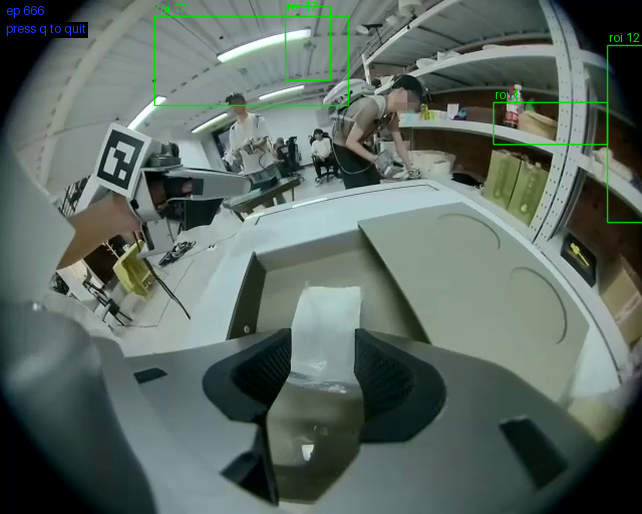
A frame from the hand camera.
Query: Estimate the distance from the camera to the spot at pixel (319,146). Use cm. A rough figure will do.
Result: I'd estimate 291 cm.
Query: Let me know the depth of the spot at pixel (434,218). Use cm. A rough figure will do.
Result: Depth: 16 cm.
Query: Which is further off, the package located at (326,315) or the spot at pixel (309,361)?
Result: The package located at (326,315), by depth.
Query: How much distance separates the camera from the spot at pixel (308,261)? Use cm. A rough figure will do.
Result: Roughly 21 cm.
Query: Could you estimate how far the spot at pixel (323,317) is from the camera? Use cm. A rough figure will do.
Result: Around 14 cm.
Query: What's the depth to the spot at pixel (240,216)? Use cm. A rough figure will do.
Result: 150 cm, roughly.
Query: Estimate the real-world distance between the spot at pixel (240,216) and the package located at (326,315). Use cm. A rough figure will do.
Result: approx 170 cm
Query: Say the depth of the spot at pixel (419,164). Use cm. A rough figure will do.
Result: Its depth is about 109 cm.
